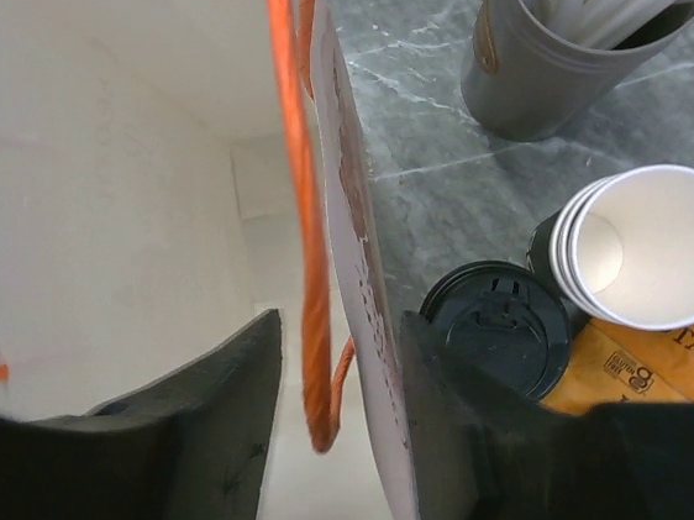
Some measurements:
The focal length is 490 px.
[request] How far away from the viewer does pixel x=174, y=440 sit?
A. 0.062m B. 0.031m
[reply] A
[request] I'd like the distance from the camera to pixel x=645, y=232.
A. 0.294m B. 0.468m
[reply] A
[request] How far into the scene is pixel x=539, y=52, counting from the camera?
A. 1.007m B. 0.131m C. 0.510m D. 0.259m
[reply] D
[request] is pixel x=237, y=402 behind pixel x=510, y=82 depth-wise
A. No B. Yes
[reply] A
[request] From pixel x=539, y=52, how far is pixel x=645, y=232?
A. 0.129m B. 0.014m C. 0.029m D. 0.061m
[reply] A
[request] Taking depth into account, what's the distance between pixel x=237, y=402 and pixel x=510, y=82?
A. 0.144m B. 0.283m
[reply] B
